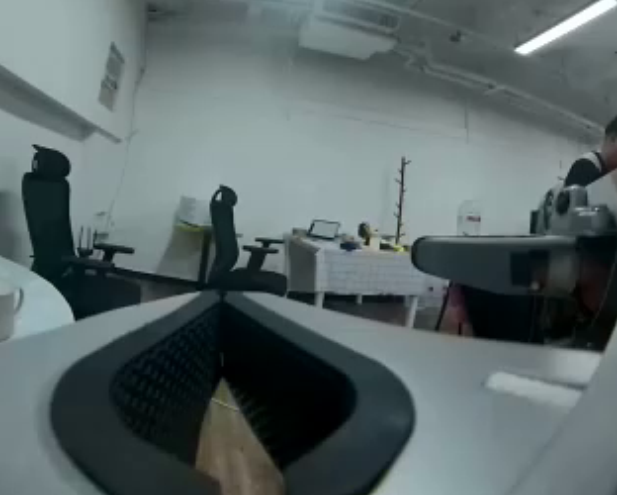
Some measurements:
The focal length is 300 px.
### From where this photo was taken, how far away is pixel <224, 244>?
7.4 feet

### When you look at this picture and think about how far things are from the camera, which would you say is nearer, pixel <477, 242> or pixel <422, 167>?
pixel <477, 242>

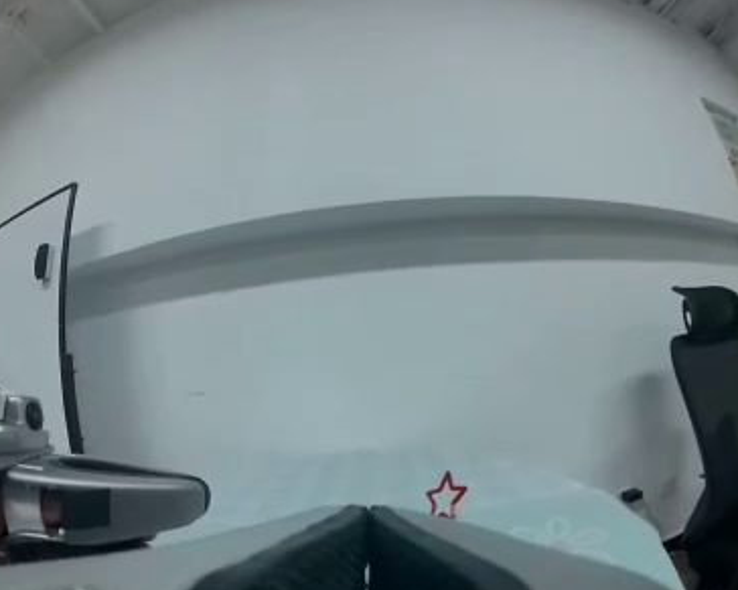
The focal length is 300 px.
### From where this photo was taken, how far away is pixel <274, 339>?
3.2 feet

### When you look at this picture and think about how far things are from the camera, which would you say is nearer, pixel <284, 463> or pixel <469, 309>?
pixel <284, 463>

